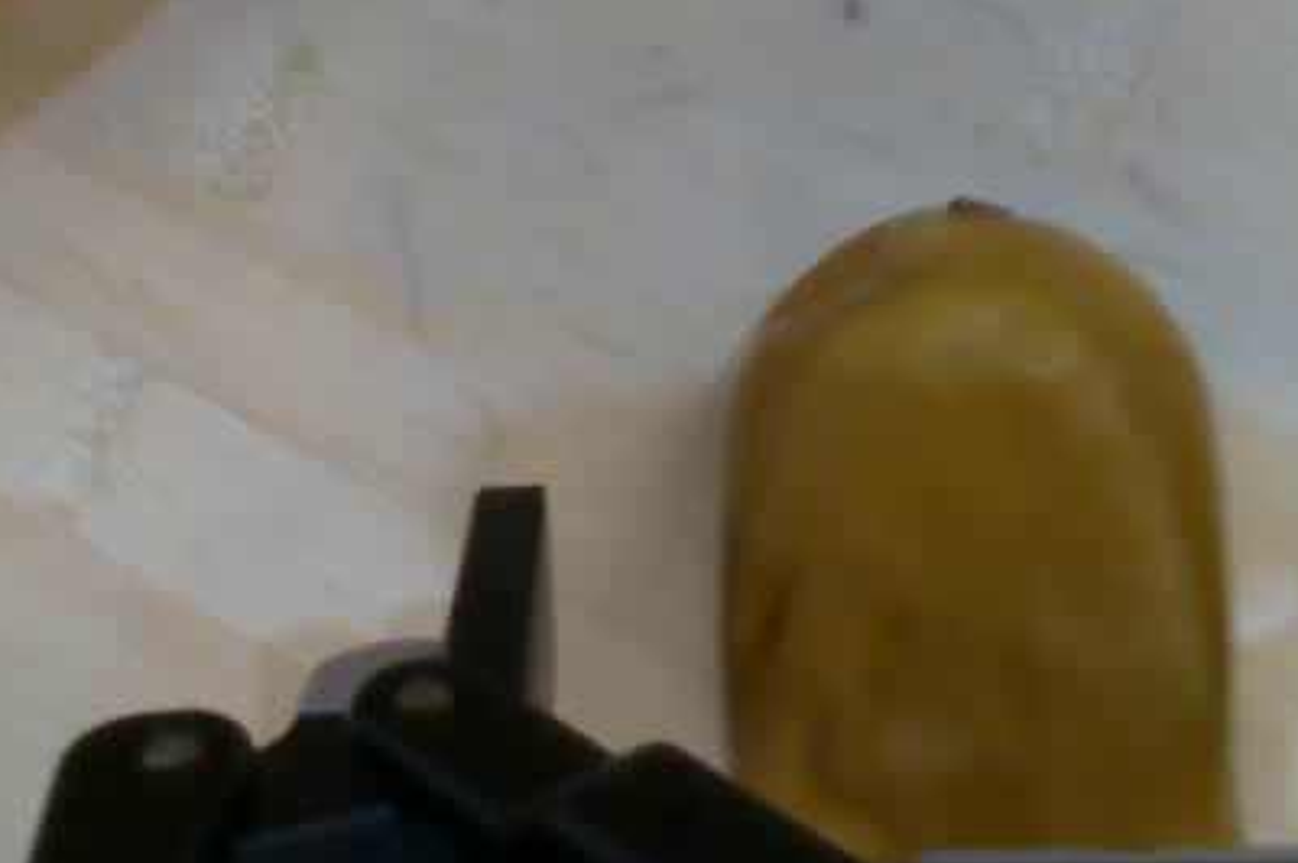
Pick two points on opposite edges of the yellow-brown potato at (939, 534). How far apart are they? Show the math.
Real size ≈ 4.9 cm
Endpoints: (728, 547), (1217, 517)
Size in the image = √((1217 - 728)² + (547 - 517)²) = 490 px
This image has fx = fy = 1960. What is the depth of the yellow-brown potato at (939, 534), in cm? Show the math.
Distance from the camera = focal length × real size / size in the image = 1960 × 4.9 / 490 = 19.6 cm
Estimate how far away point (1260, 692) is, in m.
0.22
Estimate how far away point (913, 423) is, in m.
0.19
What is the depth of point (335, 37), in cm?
26.3
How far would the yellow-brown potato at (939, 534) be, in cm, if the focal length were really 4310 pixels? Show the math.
Distance from the camera = focal length × real size / size in the image = 4310 × 4.9 / 490 = 43.1 cm
